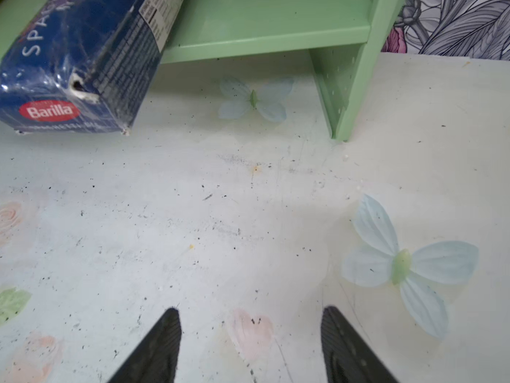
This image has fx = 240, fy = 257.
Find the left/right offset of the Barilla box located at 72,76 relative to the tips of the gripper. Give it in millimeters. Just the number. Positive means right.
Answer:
-73
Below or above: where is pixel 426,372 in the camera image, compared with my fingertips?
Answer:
below
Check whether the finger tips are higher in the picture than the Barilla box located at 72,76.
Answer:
no
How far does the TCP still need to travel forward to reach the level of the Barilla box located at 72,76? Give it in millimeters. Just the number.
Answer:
49
